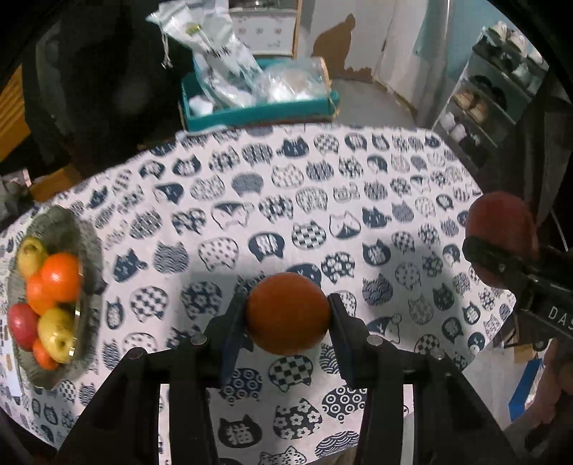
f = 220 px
(1) How far does the spot at pixel (270, 52) lie from the point of view of this shot? Measure in cm. No need to be exact.
Solution: 49 cm.
(2) distance camera the spot at pixel (197, 126)
Measure in cm. No need to be exact.
Solution: 36 cm.
(3) Check which of the spot at pixel (342, 176) and the spot at pixel (267, 230) is farther from the camera.
Solution: The spot at pixel (342, 176).
(4) In the actual world, the spot at pixel (354, 215) is how far from the spot at pixel (342, 176)? Measure in cm. No need to be exact.
Solution: 6 cm.
(5) Between the spot at pixel (162, 229) and the spot at pixel (354, 215), what's closest to the camera?
Solution: The spot at pixel (162, 229).
(6) What's the spatial distance between the spot at pixel (197, 126) and the spot at pixel (162, 229)? Measure in cm. No need to be exact.
Solution: 27 cm.
